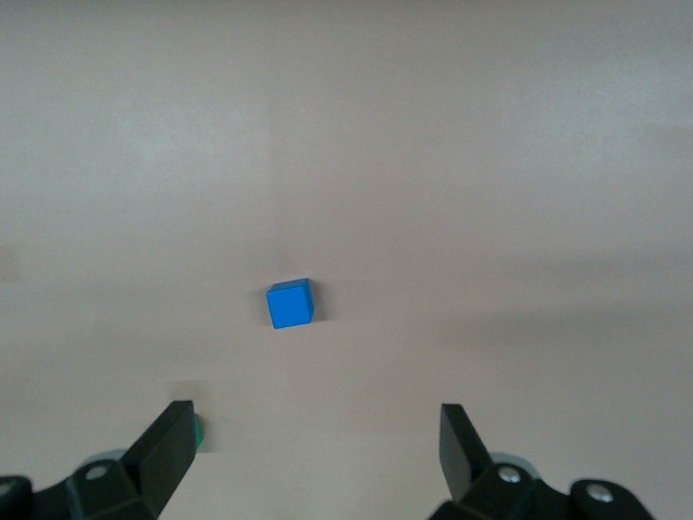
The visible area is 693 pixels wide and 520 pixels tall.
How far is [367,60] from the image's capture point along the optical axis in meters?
0.513

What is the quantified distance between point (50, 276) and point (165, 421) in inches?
23.26

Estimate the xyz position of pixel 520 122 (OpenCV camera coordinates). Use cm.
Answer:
(21.2, -17.2, 51.7)

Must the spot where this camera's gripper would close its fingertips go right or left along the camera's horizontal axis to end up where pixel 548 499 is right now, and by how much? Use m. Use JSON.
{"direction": "right", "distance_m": 0.060}

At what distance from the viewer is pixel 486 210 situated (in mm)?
540

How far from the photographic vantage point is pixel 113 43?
52.6 centimetres

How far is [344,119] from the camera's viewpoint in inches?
20.78

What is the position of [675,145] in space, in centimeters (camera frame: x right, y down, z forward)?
(40.2, -14.3, 51.2)

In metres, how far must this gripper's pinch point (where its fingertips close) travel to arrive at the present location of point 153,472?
0.064

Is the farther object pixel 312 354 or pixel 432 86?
pixel 312 354

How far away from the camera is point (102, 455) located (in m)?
0.642

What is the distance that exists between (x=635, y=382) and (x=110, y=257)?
74.8 centimetres

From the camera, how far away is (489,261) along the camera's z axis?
552 mm

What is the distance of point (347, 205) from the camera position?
548 millimetres

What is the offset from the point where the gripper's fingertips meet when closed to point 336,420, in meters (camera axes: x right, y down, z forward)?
(-0.008, 0.172, 0.446)

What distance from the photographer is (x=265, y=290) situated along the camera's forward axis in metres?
0.578

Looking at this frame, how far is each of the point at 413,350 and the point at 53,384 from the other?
0.540 m

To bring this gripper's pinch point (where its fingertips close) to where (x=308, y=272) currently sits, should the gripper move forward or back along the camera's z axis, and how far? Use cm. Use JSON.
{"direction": "forward", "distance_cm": 40.5}

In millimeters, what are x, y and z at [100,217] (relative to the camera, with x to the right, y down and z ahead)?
(-342, -61, 571)

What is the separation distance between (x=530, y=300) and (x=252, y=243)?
1.246 feet

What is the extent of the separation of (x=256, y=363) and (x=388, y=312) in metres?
0.203

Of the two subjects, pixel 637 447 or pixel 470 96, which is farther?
pixel 637 447

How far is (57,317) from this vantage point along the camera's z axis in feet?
1.983

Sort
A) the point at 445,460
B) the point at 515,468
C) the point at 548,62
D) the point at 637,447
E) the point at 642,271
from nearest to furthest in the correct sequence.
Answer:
the point at 515,468
the point at 445,460
the point at 548,62
the point at 642,271
the point at 637,447

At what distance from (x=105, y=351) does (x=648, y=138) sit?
2.579ft

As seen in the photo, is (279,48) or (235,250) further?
(235,250)

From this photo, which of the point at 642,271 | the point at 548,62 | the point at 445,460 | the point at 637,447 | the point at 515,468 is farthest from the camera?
the point at 637,447
